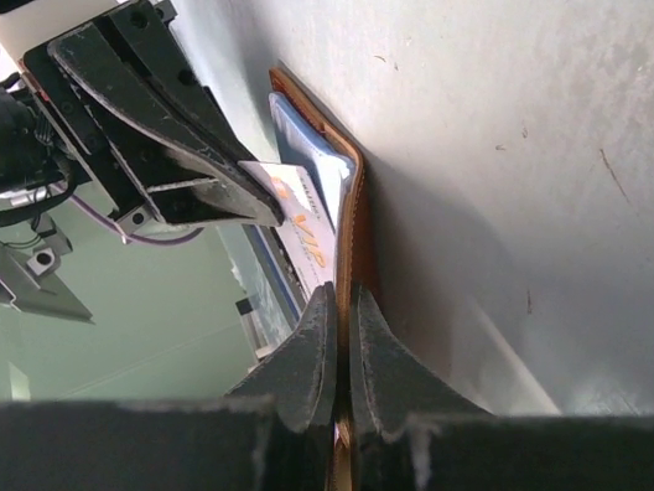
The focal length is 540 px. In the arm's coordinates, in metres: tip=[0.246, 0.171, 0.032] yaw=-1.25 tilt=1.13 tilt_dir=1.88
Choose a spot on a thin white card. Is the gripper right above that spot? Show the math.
Thin white card: pixel (297, 205)
Spot straight below the gripper: (425, 264)
Offset right in the image ≈ -0.067 m
Offset up in the image ≈ -0.034 m, after correcting for the viewing angle (in raw pixels, the point is above the landing spot)
Image right, in the arm's axes = (cos(yaw), sin(yaw)) = (cos(-1.25), sin(-1.25)) = (0.315, -0.949)
Image up, in the arm's axes = (-sin(yaw), cos(yaw)) = (0.949, 0.315)
Move = offset right × image right + offset up × image up = -0.067 × (0.315, -0.949) + (-0.034) × (0.949, 0.315) = (-0.053, 0.053) m
New position = tip + move = (0.246, 0.171) + (-0.053, 0.053) = (0.193, 0.224) m
Length of the move = √((-0.053)² + 0.053²) = 0.075 m
Lined up (within 0.02 m)? 0.075 ≥ 0.02, so no
